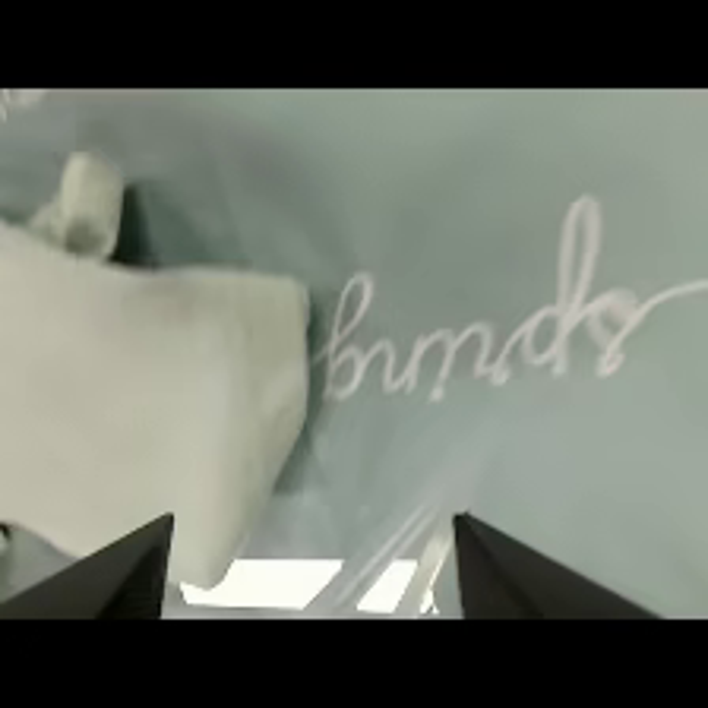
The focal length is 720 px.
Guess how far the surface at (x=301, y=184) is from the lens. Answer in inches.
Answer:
approximately 8.2 in
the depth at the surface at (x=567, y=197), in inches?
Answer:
approximately 6.8 in
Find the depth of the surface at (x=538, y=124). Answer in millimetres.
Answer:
approximately 170 mm
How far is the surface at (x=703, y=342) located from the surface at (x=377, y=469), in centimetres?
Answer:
approximately 9.9 cm
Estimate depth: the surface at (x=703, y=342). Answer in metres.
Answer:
approximately 0.168 m
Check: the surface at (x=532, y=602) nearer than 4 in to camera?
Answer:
nope
